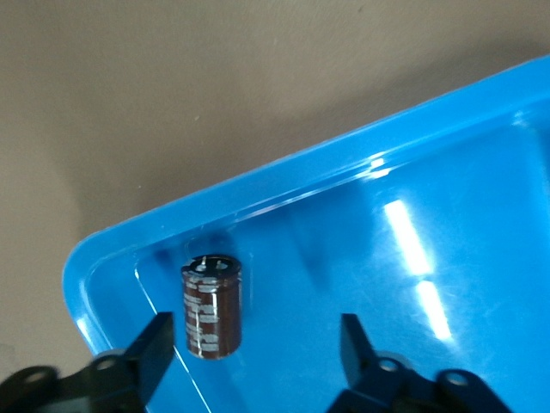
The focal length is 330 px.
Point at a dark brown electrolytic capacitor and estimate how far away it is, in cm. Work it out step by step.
Position in the image: (210, 307)
Edge pixels: (211, 255), (211, 360)
Size in the image = 360 − 255 = 105 px
True size ≈ 4.8 cm
Distance from the camera = focal length × true size ÷ size in the image = 330 × 4.8 ÷ 105 = 15.1 cm
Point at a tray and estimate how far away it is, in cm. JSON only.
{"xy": [412, 172], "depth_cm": 15.4}
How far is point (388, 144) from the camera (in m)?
0.116
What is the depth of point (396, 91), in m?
0.150
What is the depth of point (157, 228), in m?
0.136
